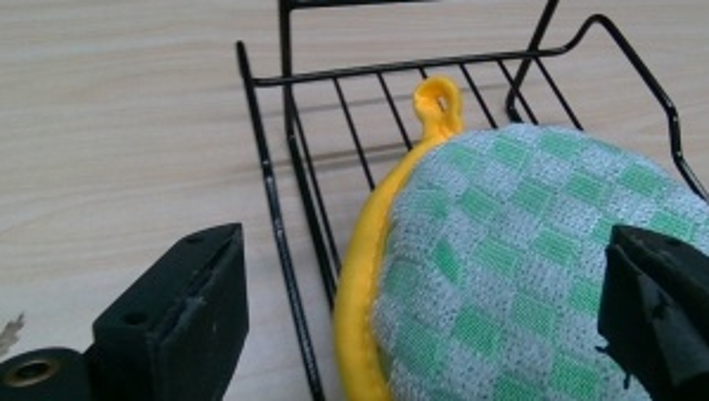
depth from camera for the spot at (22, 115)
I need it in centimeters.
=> 22.0 centimeters
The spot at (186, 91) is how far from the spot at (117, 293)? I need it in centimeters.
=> 9.8 centimeters
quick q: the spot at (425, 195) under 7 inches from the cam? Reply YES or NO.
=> YES
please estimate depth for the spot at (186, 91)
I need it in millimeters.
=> 235 millimeters
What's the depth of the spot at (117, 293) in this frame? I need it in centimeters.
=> 17.8 centimeters
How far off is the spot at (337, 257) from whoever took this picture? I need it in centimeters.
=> 19.2 centimeters
